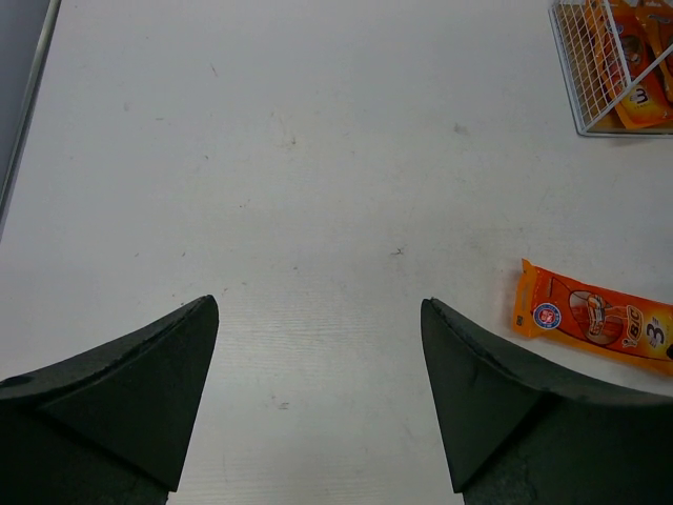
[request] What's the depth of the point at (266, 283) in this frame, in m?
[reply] Roughly 0.408m from the viewpoint.
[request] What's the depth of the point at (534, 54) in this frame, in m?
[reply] Roughly 0.518m from the viewpoint.
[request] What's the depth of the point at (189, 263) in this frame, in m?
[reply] Roughly 0.409m from the viewpoint.
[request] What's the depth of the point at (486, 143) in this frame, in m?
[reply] Roughly 0.473m from the viewpoint.
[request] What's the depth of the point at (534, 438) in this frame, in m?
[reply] Roughly 0.068m from the viewpoint.
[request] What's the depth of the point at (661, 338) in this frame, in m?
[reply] Roughly 0.394m from the viewpoint.
